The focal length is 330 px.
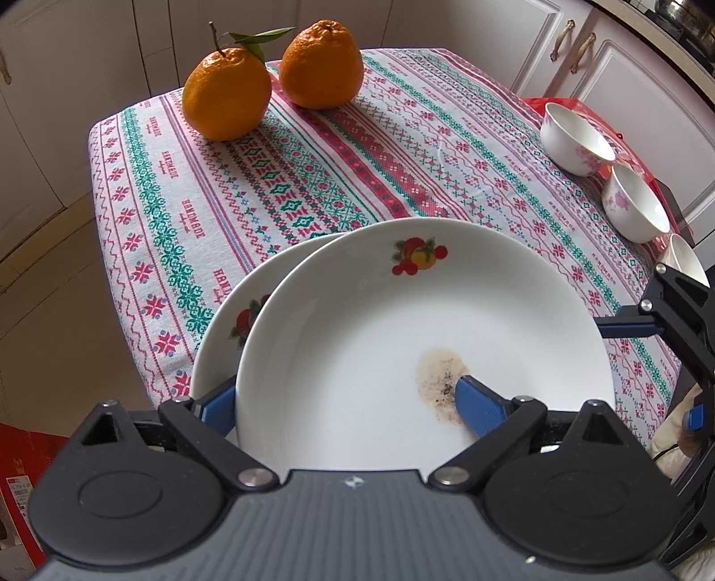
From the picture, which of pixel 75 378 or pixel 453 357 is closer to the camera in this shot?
pixel 453 357

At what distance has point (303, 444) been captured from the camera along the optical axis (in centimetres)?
13.1

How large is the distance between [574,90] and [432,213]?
0.81 meters

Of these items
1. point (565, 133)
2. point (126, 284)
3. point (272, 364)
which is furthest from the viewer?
point (565, 133)

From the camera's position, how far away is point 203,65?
197mm

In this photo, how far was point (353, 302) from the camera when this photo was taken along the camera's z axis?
0.16 m

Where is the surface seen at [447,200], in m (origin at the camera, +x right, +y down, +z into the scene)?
(0.079, -0.085, 0.268)

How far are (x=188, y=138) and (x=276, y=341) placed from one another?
235mm

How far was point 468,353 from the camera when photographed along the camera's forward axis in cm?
16.3

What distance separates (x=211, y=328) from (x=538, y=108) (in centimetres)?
59.2

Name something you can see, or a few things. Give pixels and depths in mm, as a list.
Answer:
- patterned tablecloth (313, 148): 270 mm
- white fruit-print plate (380, 340): 160 mm

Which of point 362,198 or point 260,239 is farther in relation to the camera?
point 362,198

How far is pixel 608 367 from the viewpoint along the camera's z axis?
13.3 cm

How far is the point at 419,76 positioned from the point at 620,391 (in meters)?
0.44

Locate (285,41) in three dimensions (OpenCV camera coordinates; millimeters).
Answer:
(-211, -803, 786)

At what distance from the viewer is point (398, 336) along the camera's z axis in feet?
0.53

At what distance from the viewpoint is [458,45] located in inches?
31.12

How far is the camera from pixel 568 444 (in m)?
0.06
